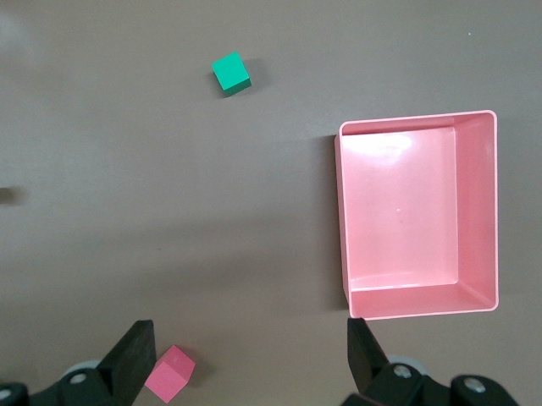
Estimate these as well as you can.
Looking through the camera, the spot at x=218, y=308 is about 64.0 centimetres away.
The image puts the spot at x=311, y=343 at a depth of 64.6 centimetres.
The green cube seen at x=230, y=73 lies at a distance from the bin seen at x=406, y=211 of about 40.4 centimetres.
The distance from the camera to the green cube seen at x=230, y=73 is 54.8 centimetres.
The 3D distance between the spot at x=306, y=48 and the spot at x=113, y=64 comes to 35.4 centimetres.
The camera is separated from the bin seen at x=406, y=211 by 61.4 centimetres.
The camera is separated from the spot at x=113, y=64 by 59.4 centimetres.
